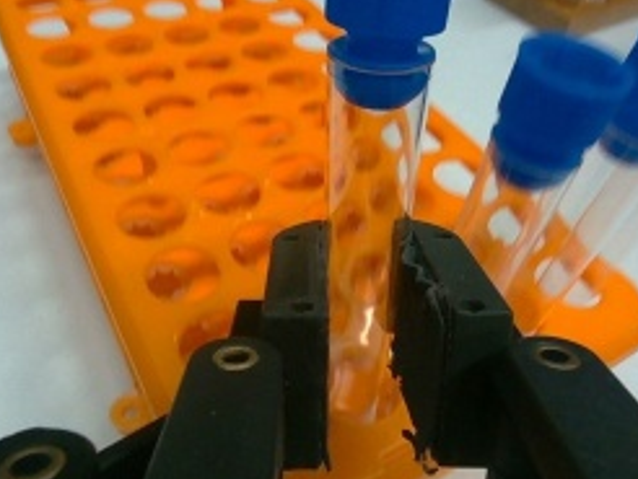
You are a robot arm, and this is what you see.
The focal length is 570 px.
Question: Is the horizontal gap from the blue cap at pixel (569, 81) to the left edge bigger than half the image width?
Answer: yes

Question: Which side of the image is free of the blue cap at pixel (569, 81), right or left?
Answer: left

